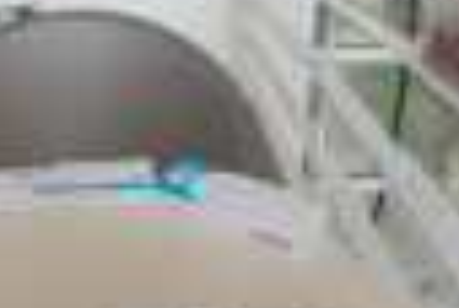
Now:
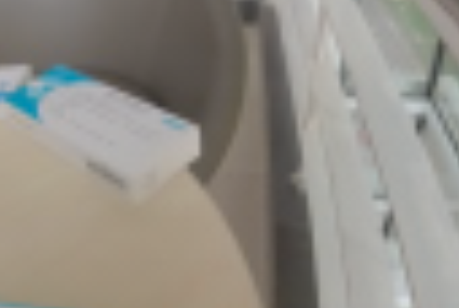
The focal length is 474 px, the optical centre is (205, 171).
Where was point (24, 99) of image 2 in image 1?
[171, 187]
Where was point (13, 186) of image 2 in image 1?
[190, 256]
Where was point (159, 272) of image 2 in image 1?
[338, 301]
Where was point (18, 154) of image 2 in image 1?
[178, 231]
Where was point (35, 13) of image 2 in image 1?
[55, 111]
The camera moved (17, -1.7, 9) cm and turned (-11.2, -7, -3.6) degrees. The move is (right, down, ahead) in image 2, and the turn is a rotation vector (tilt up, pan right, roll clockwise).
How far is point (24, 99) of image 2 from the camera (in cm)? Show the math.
Match in image 1: (171, 187)
Lens distortion: too large to triangulate
Estimated depth ≈ 35.8 cm
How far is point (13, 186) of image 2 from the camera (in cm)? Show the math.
Match in image 1: (190, 256)
Lens distortion: too large to triangulate
Estimated depth ≈ 31.5 cm
